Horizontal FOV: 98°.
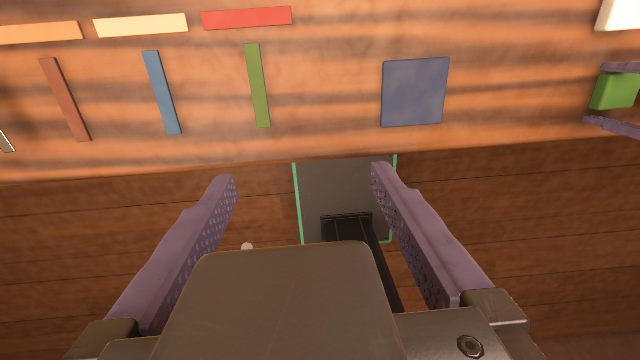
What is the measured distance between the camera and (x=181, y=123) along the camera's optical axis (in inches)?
17.06

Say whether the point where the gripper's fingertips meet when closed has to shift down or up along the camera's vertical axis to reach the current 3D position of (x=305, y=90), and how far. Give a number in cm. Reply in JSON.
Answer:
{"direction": "up", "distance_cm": 13.6}

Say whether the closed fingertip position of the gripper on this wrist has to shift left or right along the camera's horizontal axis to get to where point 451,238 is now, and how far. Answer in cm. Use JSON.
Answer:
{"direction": "right", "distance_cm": 5.6}

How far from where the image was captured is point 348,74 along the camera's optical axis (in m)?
0.415

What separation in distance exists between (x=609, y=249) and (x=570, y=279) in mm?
271

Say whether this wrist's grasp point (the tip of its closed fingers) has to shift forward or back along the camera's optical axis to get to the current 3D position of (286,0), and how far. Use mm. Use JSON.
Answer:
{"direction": "forward", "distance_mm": 202}

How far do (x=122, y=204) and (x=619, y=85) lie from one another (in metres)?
1.693

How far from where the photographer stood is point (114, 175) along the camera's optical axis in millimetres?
468

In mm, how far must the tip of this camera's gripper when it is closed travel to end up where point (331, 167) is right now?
880

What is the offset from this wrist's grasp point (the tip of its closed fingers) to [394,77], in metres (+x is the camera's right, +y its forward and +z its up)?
(0.120, 0.244, 0.152)

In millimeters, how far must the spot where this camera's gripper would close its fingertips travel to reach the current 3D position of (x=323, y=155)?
304

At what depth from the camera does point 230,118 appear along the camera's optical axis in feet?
1.424

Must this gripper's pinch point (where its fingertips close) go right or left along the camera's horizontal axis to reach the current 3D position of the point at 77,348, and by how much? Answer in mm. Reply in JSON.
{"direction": "left", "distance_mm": 48}

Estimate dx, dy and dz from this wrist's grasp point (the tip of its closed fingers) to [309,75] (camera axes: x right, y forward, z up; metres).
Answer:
(-0.006, 0.244, 0.155)

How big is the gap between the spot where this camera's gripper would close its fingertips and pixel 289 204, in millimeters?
1231

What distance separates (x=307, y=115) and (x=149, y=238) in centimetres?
136.9

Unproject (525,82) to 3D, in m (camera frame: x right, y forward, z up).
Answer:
(0.321, 0.434, 0.152)

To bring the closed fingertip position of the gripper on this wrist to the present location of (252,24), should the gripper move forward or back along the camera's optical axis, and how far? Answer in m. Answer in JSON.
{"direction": "forward", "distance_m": 0.207}

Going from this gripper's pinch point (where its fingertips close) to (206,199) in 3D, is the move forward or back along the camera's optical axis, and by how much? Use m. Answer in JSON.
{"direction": "back", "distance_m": 0.034}

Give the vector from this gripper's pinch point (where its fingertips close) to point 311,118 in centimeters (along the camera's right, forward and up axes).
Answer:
(-0.3, 27.2, 9.7)
